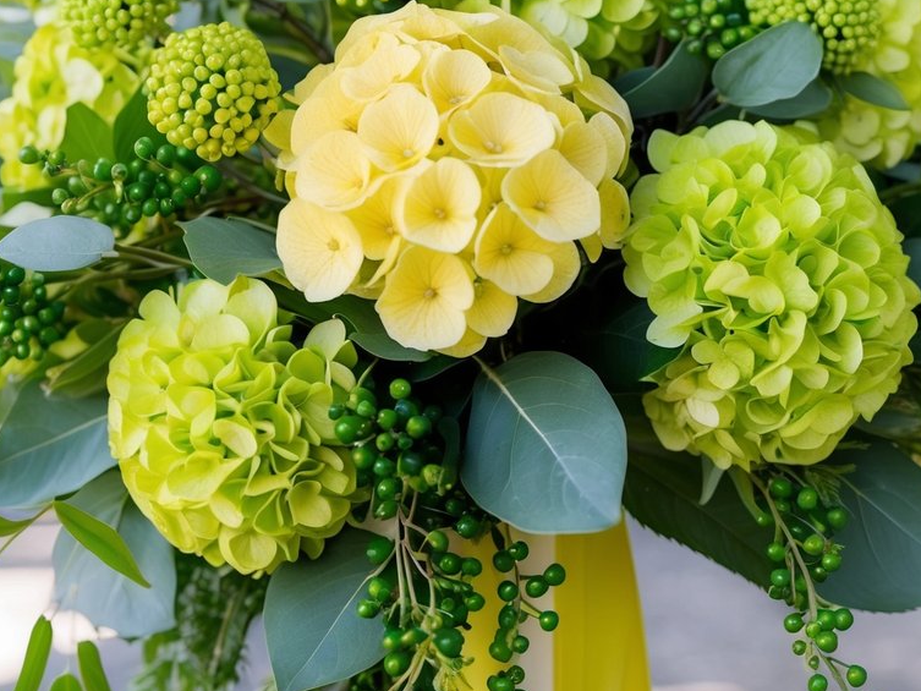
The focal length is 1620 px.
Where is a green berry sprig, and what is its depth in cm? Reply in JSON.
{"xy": [826, 626], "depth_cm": 65.1}
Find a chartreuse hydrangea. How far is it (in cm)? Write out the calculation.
Position in the image: (449, 173)
Edge pixels: (280, 232), (625, 110)
Apparent span = sqrt((625 - 280)**2 + (232 - 110)**2) = 366 px
True span ~ 14.3 cm
Distance from the camera = focal length * true span / apparent span = 1620 * 14.3 / 366 = 63.3 cm
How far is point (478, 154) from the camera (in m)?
0.63
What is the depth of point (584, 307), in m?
0.75
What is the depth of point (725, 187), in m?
0.68
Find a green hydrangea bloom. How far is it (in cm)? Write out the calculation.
Position in the image: (767, 294)
Edge pixels: (738, 121), (798, 462)
Apparent span = sqrt((798 - 738)**2 + (462 - 121)**2) = 346 px
True span ~ 14.3 cm
Distance from the camera = focal length * true span / apparent span = 1620 * 14.3 / 346 = 67.0 cm
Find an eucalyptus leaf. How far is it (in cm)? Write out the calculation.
Position in the image: (544, 445)
Edge pixels: (513, 358), (577, 532)
Apparent span = sqrt((577 - 513)**2 + (532 - 358)**2) = 185 px
True span ~ 7.3 cm
Distance from the camera = focal length * true span / apparent span = 1620 * 7.3 / 185 = 63.9 cm
